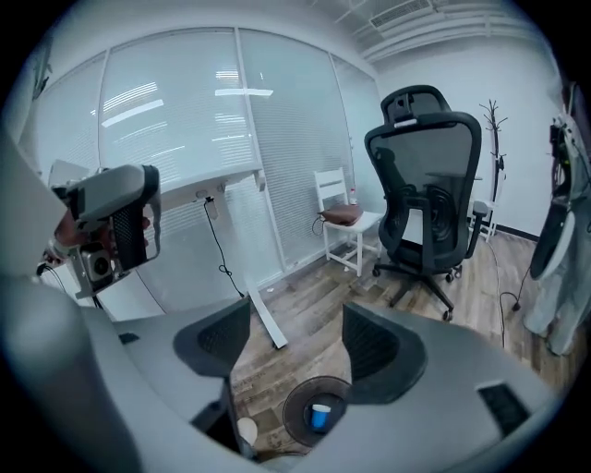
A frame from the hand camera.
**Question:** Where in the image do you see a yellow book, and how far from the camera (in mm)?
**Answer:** I can't spot any yellow book.

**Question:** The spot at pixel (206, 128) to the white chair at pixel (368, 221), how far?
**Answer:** roughly 1334 mm

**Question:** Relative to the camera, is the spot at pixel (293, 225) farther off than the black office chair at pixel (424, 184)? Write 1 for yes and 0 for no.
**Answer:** 1

